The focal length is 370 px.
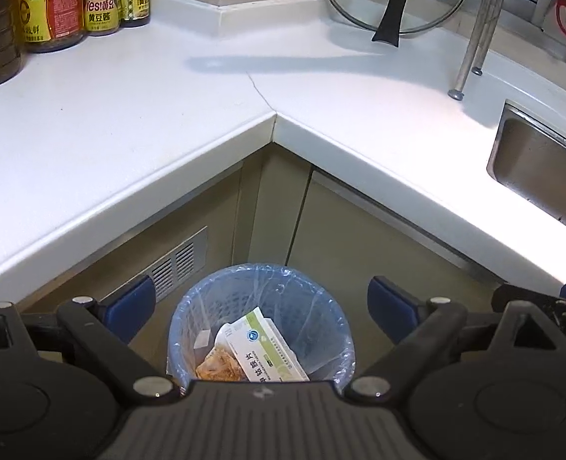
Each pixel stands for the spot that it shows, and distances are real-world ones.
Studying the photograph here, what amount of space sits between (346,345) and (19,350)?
0.467 metres

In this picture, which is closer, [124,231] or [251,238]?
[124,231]

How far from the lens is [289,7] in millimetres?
627

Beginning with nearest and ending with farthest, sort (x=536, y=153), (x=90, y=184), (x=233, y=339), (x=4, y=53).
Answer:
(x=90, y=184) → (x=4, y=53) → (x=233, y=339) → (x=536, y=153)

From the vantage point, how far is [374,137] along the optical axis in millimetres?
403

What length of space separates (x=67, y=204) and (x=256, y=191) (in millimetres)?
296

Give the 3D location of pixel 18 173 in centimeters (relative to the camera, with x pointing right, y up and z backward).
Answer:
(-23.9, 4.5, -27.3)

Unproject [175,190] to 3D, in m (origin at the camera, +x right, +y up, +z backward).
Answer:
(-0.098, 0.035, -0.328)

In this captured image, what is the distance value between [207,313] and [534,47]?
0.862 metres

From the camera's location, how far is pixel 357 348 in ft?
1.855

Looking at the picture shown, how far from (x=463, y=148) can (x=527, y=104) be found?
0.412m

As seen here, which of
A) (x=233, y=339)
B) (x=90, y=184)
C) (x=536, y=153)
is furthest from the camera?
(x=536, y=153)

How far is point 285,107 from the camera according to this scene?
41.6 centimetres

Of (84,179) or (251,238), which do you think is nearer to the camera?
(84,179)

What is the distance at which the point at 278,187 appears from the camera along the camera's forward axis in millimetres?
500

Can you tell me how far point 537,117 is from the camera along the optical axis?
0.628 metres

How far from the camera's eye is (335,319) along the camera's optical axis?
520 millimetres

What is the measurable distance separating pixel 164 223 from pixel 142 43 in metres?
0.328

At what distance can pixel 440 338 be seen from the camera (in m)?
0.081

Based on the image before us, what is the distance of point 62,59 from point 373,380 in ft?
1.908

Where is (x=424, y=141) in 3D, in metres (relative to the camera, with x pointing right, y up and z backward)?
(0.173, 0.103, -0.419)

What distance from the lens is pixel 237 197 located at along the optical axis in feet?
1.587
